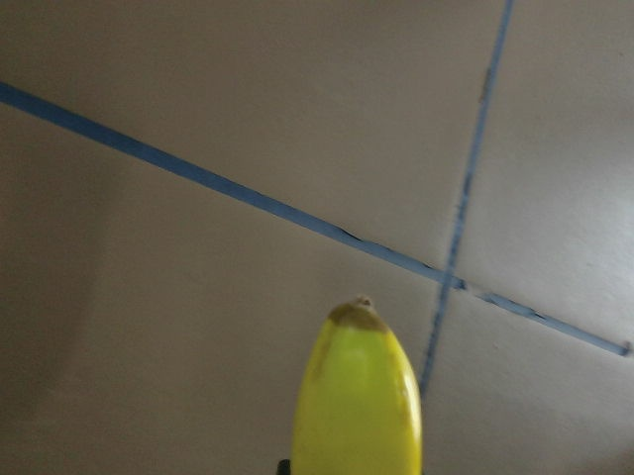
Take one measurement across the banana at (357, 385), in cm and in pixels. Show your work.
Physical span ≈ 3.4 cm
Edges: (301, 385), (416, 385)
Apparent span = 416 − 301 = 115 px
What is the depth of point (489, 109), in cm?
42.3
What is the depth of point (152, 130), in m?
0.280
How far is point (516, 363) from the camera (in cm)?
45.2
